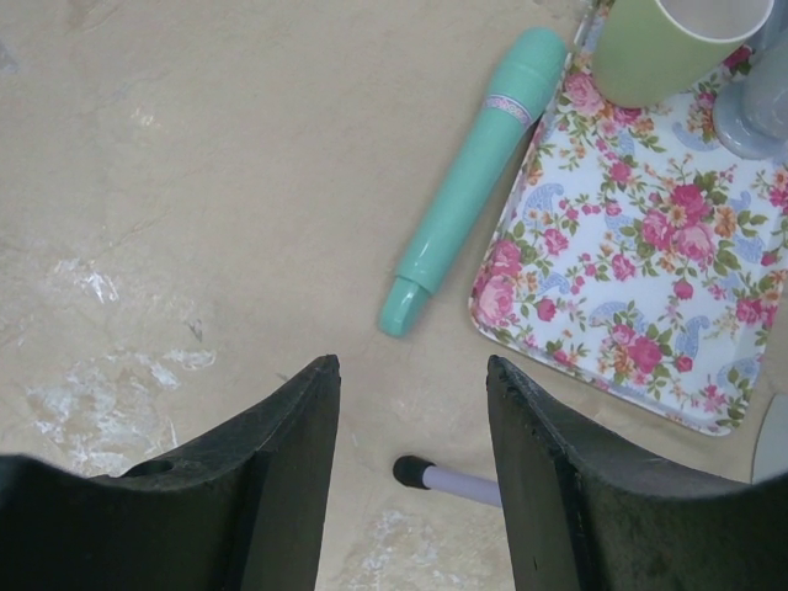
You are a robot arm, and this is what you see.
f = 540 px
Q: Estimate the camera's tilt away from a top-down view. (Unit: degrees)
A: 10
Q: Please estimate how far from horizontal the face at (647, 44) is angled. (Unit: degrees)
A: 84
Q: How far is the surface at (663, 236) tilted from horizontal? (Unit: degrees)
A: 1
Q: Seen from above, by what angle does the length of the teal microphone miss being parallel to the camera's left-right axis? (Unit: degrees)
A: 64
